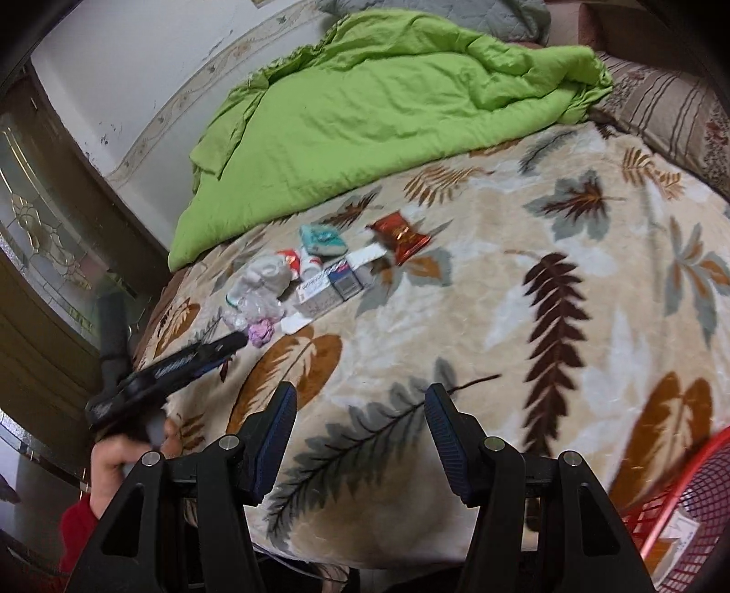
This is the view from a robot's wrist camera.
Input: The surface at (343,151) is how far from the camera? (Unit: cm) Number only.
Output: 52.4
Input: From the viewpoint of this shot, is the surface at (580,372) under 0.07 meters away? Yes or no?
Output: No
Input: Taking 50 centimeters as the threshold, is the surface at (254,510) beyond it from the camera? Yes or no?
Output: No
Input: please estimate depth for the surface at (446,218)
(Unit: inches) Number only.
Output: 13.0
